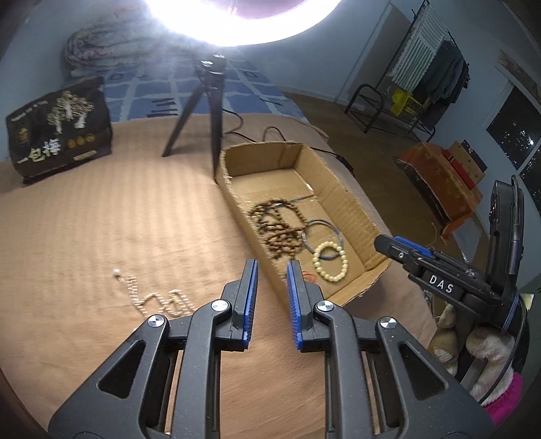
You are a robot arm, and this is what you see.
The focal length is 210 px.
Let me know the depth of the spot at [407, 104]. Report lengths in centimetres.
150.7cm
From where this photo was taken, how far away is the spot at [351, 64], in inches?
58.8in
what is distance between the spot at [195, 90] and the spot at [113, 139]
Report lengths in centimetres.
21.8cm
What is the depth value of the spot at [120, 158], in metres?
0.297m
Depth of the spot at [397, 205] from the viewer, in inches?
42.7in
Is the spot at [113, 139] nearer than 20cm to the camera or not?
no
